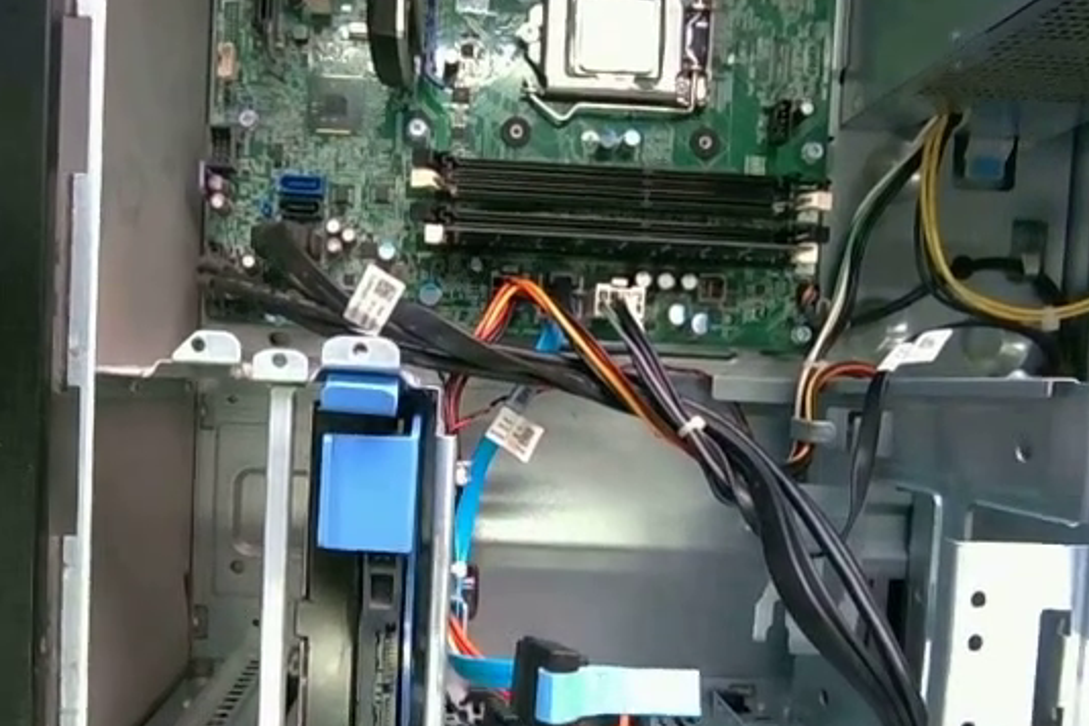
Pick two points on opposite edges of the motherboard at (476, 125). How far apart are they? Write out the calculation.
Actual size ≈ 24.2 cm
Edges: (211, 115), (826, 139)
Apparent size = √((826 − 211)² + (139 − 115)²) = 615 px
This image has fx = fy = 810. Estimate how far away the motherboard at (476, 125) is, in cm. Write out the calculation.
Distance from the camera = focal length × actual size / apparent size = 810 × 24.2 / 615 = 31.9 cm
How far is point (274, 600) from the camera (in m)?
0.184
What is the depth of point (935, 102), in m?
0.296
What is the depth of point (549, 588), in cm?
34.2
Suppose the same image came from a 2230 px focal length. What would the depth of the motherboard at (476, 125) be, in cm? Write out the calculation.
Distance from the camera = focal length × actual size / apparent size = 2230 × 24.2 / 615 = 87.7 cm
